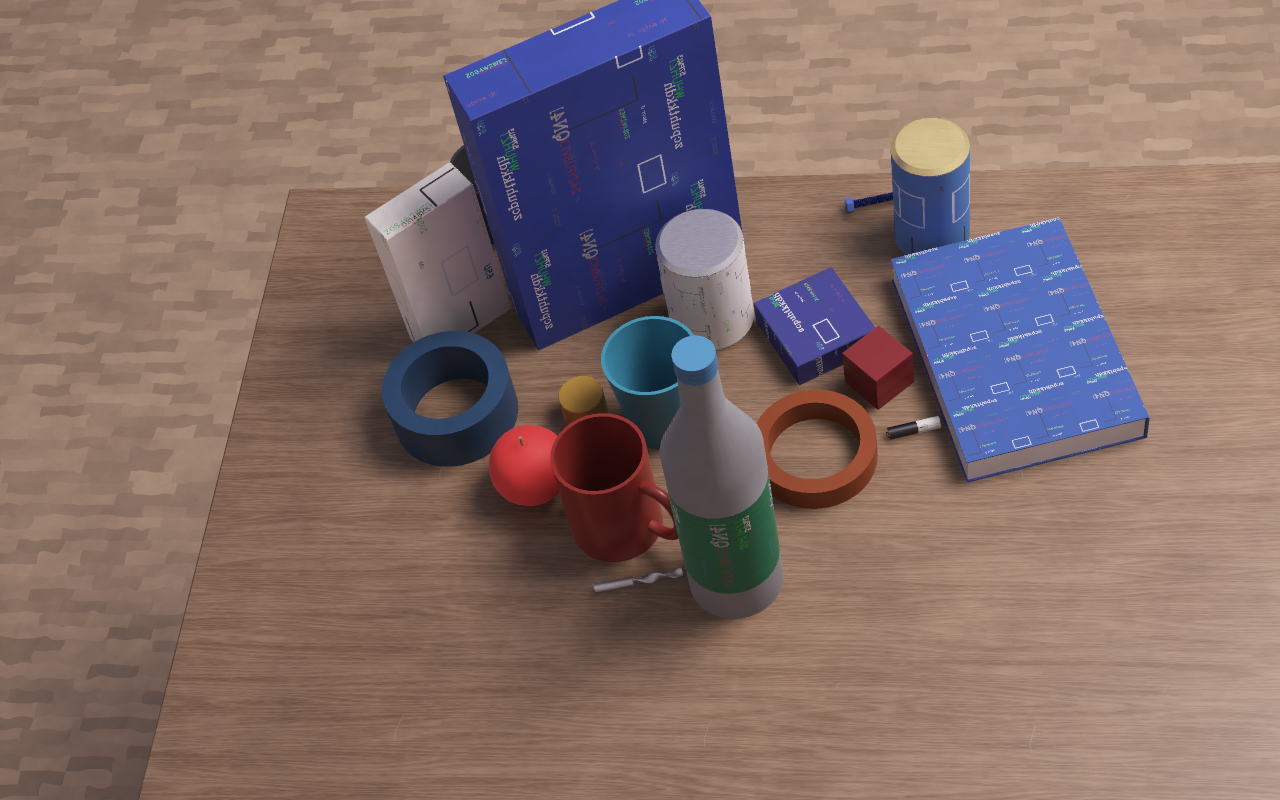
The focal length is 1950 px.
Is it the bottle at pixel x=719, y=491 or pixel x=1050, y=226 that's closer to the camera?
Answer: bottle at pixel x=719, y=491
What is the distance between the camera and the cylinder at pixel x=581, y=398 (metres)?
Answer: 1.66
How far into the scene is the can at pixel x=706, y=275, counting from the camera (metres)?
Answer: 1.61
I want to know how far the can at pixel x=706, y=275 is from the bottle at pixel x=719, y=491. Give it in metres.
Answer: 0.28
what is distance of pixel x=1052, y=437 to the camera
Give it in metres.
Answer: 1.57
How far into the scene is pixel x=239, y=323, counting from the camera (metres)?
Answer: 2.80
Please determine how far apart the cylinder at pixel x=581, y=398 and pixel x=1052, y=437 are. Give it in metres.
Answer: 0.39
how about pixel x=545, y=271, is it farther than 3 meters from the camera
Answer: No.
